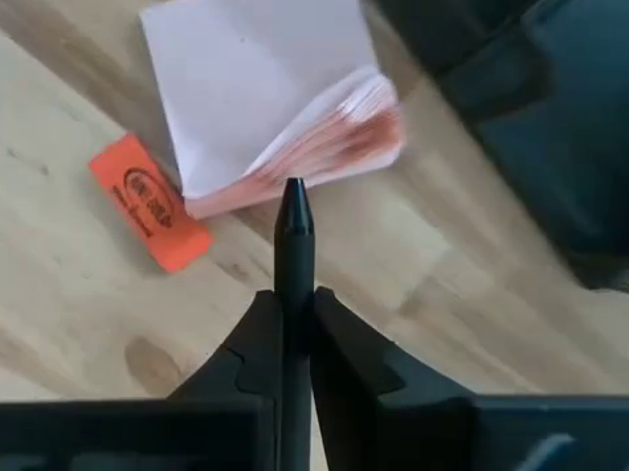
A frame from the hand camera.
(1) How wide should I open the fingers to get around the small orange block?
Solution: 0.020 metres
(2) Looking at this picture, how long is the small orange block?
Solution: 0.049 metres
(3) Which sits closer to the camera, the black pen or the small orange block, in this frame?
Solution: the black pen
(4) Please determine how far apart the small orange block at pixel (175, 237) and the black pen at pixel (295, 226) are.
Solution: 0.066 metres
